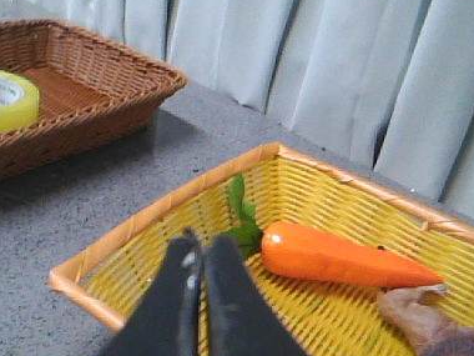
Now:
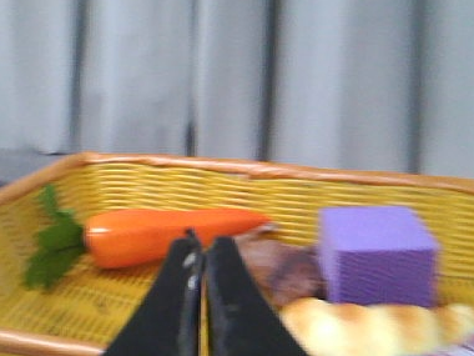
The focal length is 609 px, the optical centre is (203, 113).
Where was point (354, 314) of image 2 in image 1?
out of view
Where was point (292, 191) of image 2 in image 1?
[470, 258]
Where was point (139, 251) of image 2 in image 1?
[304, 270]
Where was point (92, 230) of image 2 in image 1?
[269, 236]
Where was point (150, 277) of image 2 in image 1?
[307, 296]
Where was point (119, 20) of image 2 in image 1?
[341, 6]
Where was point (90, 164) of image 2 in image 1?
[278, 157]
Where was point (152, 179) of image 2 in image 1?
[332, 192]
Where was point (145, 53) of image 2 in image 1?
[358, 45]
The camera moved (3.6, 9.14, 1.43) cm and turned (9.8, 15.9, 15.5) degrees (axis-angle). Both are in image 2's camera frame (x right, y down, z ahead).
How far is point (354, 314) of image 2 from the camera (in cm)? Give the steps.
Same point in image 1: out of view, so can't triangulate
Estimated depth ≈ 33.1 cm
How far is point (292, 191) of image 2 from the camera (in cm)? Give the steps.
Same point in image 1: (470, 258)
Lens distortion: small
Corrected for the turn = (470, 258) rotated by (-9.8, -15.9, -15.5) degrees = (336, 302)
Shift in y = 302 - 191 = 111 px
Pixels from centre = 302 - 113 = 189 px
Depth = (focal length · move down - pixels from centre · move ahead) / shift = (609 · 9.14 - 189 · 1.43) / 111 = (5566.26 - 270.27) / 111 = 5295.99 / 111 = 47.7 cm
